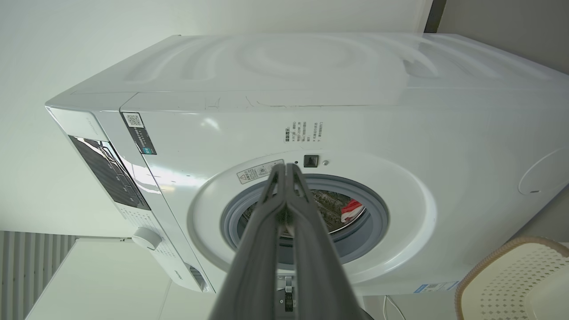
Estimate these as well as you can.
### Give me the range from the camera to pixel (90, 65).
78.9 cm

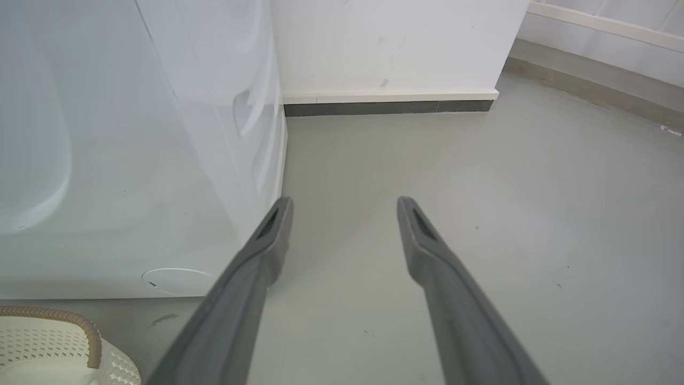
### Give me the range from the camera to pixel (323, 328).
43.8 cm

